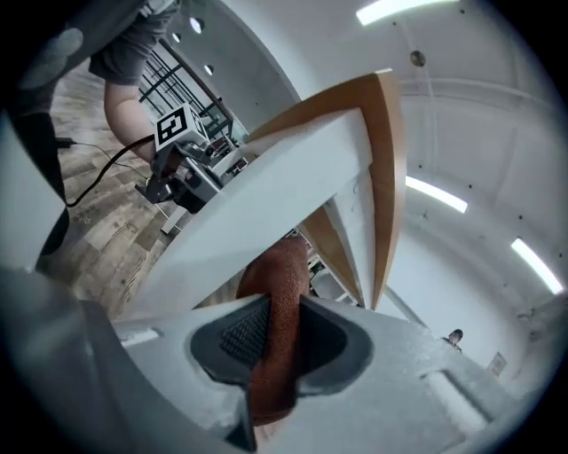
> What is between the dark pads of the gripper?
A soft reddish-brown item
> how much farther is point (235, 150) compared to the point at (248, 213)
Just about 54.5 cm.
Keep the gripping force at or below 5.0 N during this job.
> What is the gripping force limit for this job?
The gripping force limit is 5.0 N.
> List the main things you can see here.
Gripper, reddish-brown item, white and wood-coloured object, people, marker cube, black cable, ceiling lights, wood-look floor
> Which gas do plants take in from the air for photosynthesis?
Plants take in carbon dioxide for photosynthesis.
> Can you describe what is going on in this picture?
A gripper with dark pads is holding a soft reddish-brown item close to a white and wood-coloured object. At the upper left, a person in a grey short-sleeved top has a hand at another device with a black-and-white marker on it. The room has a pale ceiling with bright strip lights.
